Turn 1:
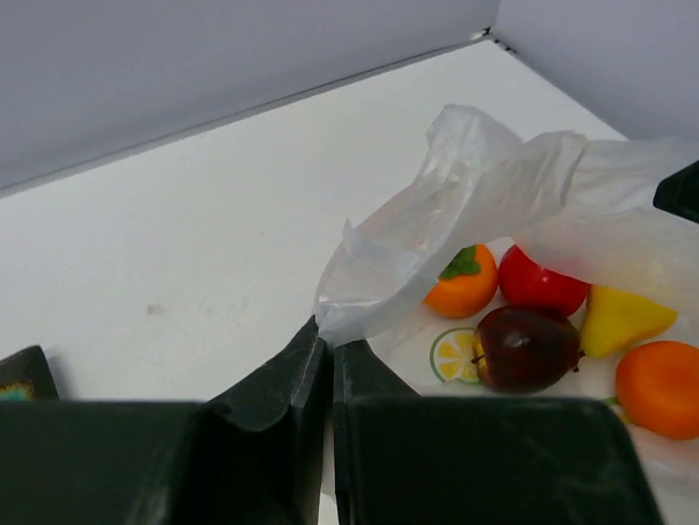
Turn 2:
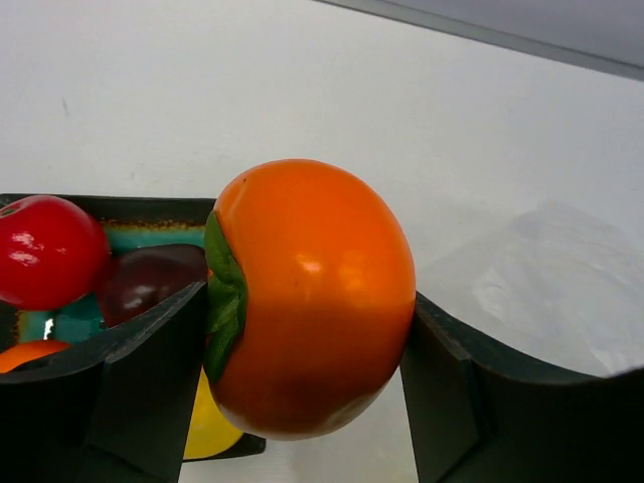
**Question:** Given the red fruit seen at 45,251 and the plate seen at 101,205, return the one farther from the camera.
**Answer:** plate

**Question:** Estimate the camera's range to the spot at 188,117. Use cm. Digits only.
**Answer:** 38.3

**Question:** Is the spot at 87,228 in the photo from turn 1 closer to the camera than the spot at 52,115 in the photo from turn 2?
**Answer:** no

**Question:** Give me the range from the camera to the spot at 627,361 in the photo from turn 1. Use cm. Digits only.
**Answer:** 36.7

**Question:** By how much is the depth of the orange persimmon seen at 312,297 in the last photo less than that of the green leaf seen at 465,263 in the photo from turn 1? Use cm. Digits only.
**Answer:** 30.6

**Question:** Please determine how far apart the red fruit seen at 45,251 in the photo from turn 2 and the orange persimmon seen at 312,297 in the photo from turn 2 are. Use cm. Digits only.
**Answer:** 23.0

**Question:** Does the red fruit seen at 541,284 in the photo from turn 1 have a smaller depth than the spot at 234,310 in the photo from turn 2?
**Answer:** no

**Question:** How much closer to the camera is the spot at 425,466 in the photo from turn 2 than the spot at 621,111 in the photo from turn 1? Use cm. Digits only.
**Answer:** 48.7

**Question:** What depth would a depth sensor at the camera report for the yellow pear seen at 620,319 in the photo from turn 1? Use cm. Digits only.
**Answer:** 36.8

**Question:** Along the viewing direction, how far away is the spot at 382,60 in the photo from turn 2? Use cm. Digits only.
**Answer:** 45.1

